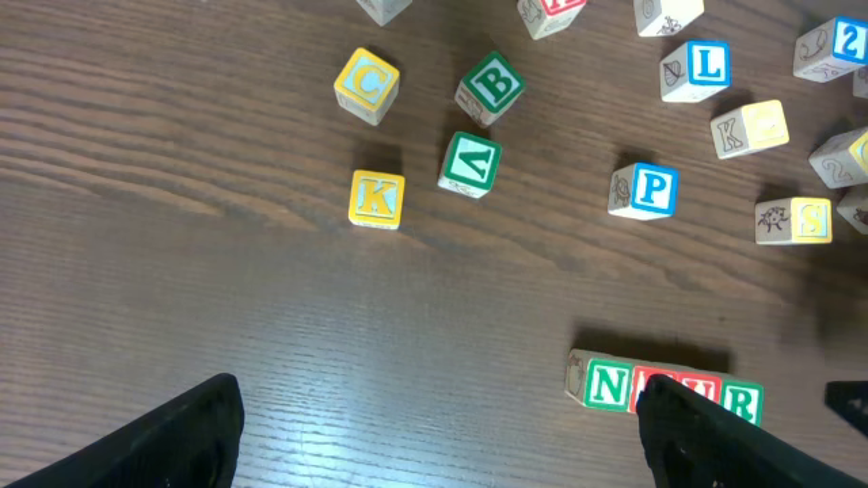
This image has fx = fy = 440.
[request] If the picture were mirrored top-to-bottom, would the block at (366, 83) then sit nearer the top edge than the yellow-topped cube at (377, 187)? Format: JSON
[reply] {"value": "no"}
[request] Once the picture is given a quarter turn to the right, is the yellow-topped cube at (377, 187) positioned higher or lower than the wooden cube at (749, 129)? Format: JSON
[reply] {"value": "higher"}
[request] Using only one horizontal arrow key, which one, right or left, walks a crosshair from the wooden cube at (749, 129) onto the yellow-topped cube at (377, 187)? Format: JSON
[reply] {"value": "left"}
